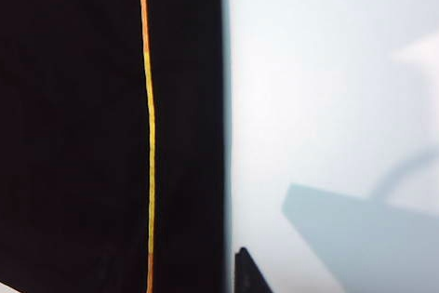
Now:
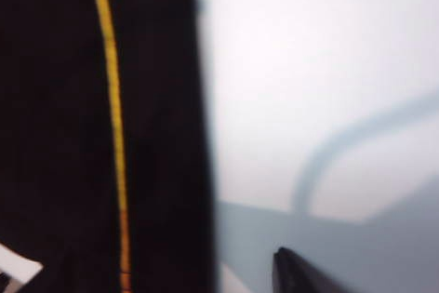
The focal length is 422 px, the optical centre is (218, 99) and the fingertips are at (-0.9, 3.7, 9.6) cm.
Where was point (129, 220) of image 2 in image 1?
[154, 262]
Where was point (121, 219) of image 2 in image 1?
[149, 261]
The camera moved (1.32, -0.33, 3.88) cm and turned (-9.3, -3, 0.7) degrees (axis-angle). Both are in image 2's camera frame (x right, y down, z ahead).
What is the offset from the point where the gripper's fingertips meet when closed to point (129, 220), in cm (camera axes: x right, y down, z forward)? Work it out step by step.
Same point in image 1: (154, 262)
Lens distortion: small
Corrected for the turn = (154, 262) rotated by (9.3, 3, -0.7) degrees = (180, 187)
Shift in x = 180 - 129 = 51 px
Pixels from centre = 180 - 218 = -38 px
Depth = (focal length * move right - pixels from centre * move ahead) / shift = (422 * 1.32 - (-38) * 3.88) / 51 = (557.04 - (-147.44)) / 51 = 704.48 / 51 = 13.8 cm
Right of the camera = (x - centre x) * depth / focal length = (129 - 218) * 13.8 / 422 = -2.9 cm
Down from the camera = (y - centre y) * depth / focal length = (220 - 99) * 13.8 / 422 = 4.0 cm
From the fingertips = (right, down, depth) - fingertips = (-2.9, 4.0, 13.8) - (-0.9, 3.7, 9.6) = (-2.0, 0.3, 4.2) cm
Between the fingers? no
